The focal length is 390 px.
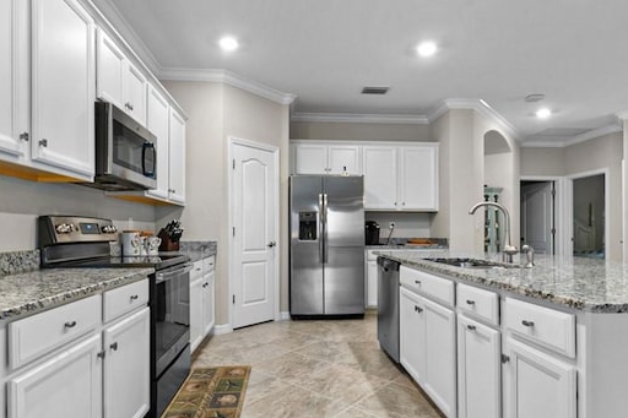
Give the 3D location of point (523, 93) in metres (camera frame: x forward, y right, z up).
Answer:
(4.84, 2.50, 1.38)

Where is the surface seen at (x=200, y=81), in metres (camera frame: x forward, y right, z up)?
(4.01, -1.19, 1.33)

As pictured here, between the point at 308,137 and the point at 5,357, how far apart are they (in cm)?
490

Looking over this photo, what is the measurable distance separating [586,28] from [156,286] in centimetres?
382

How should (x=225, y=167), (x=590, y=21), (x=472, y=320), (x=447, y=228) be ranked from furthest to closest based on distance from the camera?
(x=447, y=228) → (x=225, y=167) → (x=590, y=21) → (x=472, y=320)

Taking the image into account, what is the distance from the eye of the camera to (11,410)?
102 cm

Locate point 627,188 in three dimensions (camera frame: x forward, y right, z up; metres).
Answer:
(5.67, 4.34, 0.29)

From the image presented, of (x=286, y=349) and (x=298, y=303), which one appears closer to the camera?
(x=286, y=349)

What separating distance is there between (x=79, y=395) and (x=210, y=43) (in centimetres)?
295

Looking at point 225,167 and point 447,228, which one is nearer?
point 225,167

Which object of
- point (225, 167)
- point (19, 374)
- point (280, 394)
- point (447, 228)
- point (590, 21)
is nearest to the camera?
point (19, 374)

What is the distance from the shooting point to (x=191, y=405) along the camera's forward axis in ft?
7.65

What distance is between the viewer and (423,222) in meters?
5.81

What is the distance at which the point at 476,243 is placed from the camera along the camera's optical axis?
209 inches

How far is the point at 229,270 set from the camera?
156 inches

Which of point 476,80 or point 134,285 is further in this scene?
point 476,80

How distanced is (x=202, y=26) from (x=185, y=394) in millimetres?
2763

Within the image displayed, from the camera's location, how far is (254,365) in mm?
3029

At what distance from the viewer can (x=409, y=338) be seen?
271 centimetres

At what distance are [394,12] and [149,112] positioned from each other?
202cm

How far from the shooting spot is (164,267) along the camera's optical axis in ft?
7.37

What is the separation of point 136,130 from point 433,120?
4.37m

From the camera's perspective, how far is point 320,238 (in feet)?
15.0
